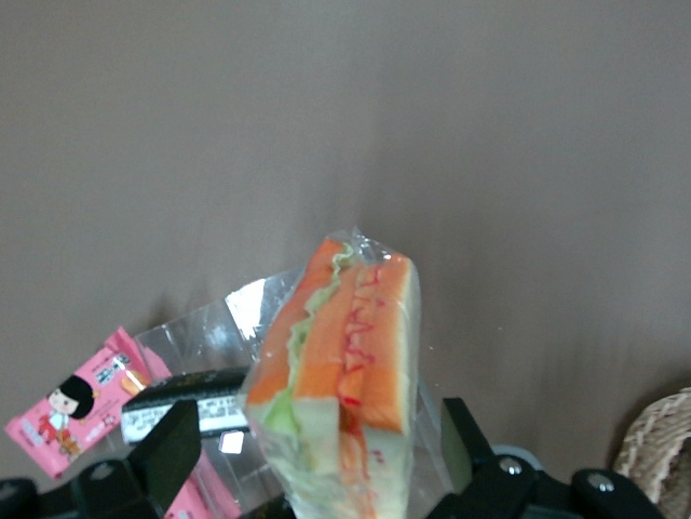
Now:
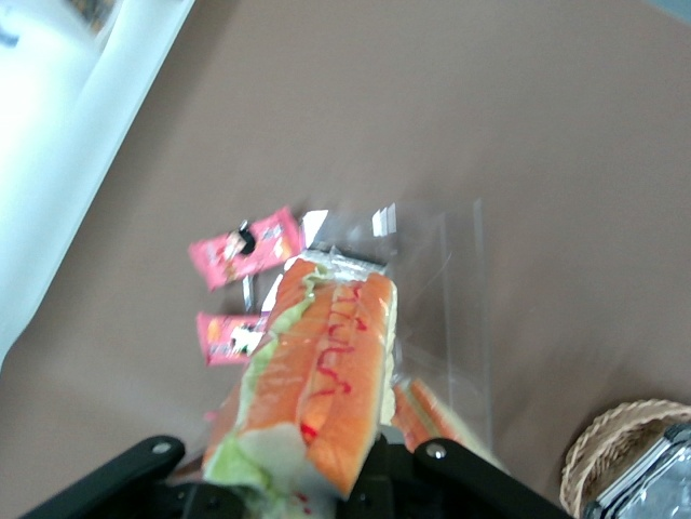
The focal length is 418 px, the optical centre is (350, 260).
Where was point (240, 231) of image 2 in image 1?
[62, 390]
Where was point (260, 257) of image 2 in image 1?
[106, 409]
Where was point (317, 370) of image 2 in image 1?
moved
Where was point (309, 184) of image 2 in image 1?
[157, 275]
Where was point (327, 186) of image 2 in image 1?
[182, 269]
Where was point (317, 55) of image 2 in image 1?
[108, 106]
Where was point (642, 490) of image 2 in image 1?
out of view
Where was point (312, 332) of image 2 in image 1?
moved
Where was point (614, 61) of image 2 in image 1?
out of view
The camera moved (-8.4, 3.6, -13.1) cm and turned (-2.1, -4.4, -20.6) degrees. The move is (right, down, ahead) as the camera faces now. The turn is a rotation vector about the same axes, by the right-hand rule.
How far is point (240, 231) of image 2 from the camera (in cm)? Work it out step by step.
In image 1: (62, 390)
Lens distortion: small
Without the rotation = (62, 390) rotated by (2.1, 4.4, 20.6) degrees = (85, 270)
Parallax in x = 85 - 240 = -155 px
Pixels from centre = 85 - 350 = -265 px
Depth = (focal length * move right - pixels from centre * move ahead) / parallax = (418 * (-8.4) - (-265) * (-13.1)) / (-155) = (-3511.2 - 3471.5) / (-155) = -6982.7 / (-155) = 45.0 cm
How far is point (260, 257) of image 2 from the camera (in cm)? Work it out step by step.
In image 1: (106, 409)
Lens distortion: small
Without the rotation = (106, 409) rotated by (2.1, 4.4, 20.6) degrees = (117, 302)
Parallax in x = 117 - 260 = -143 px
Pixels from centre = 117 - 350 = -233 px
Depth = (focal length * move right - pixels from centre * move ahead) / parallax = (418 * (-8.4) - (-233) * (-13.1)) / (-143) = (-3511.2 - 3052.3) / (-143) = -6563.5 / (-143) = 45.9 cm
